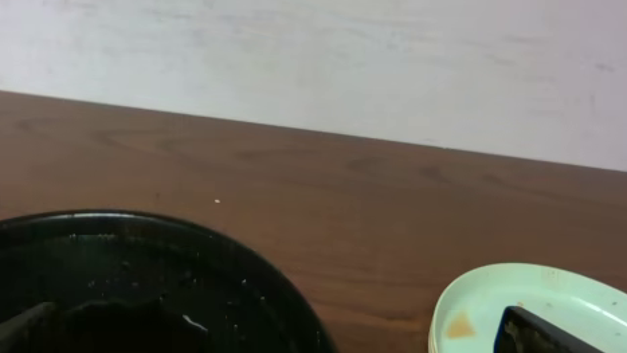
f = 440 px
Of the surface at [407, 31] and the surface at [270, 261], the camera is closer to the surface at [270, 261].
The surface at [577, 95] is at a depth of 59.0 cm.
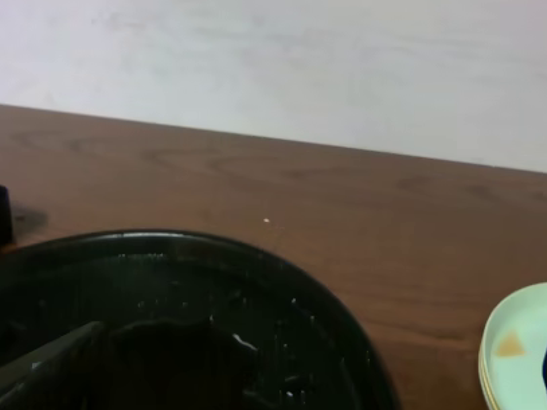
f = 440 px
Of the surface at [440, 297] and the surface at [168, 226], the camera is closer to the surface at [440, 297].
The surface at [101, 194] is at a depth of 50.1 cm.
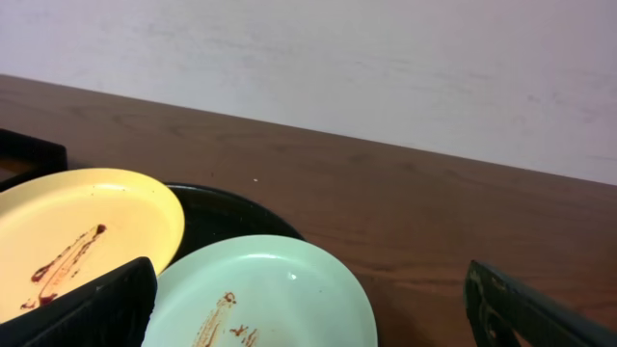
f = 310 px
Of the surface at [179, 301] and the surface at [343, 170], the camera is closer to the surface at [179, 301].
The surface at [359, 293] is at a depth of 24.9 cm.
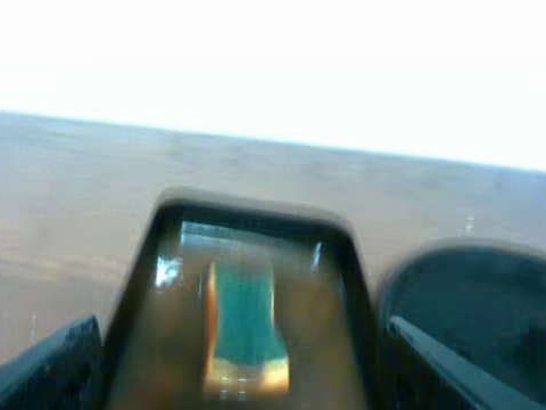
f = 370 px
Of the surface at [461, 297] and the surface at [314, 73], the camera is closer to the surface at [461, 297].
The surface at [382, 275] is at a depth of 37.7 cm.
